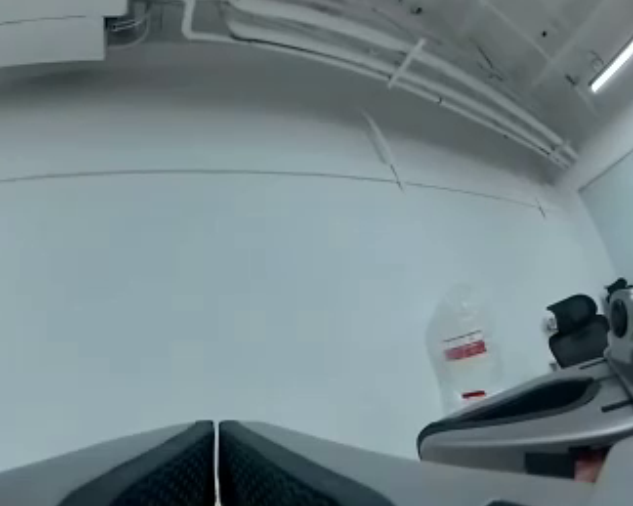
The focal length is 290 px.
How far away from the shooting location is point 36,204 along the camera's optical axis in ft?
2.710

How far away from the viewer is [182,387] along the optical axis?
2.732 feet

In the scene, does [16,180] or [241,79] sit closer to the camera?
[16,180]

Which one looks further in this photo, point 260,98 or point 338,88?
point 338,88

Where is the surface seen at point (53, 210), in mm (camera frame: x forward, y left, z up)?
(857, 1009, 200)

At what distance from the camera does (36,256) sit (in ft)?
2.452

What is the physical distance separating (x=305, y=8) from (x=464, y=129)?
8.072 feet

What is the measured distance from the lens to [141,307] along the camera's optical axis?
88.0 centimetres

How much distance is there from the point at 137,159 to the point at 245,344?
967 millimetres

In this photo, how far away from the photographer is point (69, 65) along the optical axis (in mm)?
1259

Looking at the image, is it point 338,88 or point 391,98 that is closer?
point 338,88

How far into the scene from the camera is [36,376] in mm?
594

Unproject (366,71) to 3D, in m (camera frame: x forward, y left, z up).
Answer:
(1.816, -0.368, 1.137)

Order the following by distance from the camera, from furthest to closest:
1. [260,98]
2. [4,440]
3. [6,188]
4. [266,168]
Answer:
[260,98] > [266,168] > [6,188] > [4,440]

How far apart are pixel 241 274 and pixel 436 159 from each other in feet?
6.559

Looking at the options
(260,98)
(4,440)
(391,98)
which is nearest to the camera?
(4,440)

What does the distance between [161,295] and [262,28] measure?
1.429m

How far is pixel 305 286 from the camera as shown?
4.117 feet

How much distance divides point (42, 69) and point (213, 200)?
149.1 centimetres

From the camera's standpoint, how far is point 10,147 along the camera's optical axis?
0.861 m

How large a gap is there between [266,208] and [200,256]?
41.6 cm

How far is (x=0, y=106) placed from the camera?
91.7 cm

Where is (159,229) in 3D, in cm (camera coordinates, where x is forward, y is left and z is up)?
(104.8, 60.7, 10.3)
